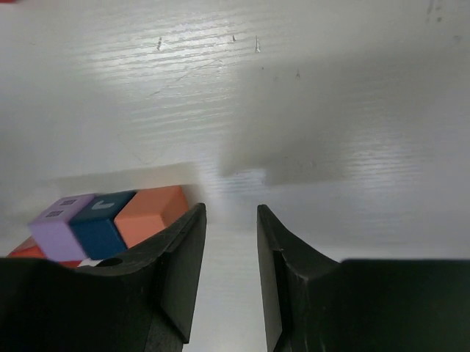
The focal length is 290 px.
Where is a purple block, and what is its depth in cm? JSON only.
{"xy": [53, 235], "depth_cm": 16.7}
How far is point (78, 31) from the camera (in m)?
0.14
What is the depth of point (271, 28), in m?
0.12
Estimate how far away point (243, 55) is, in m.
0.13
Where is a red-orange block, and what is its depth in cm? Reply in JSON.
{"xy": [154, 208], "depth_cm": 15.5}
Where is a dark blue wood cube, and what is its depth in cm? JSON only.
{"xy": [92, 225], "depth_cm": 15.9}
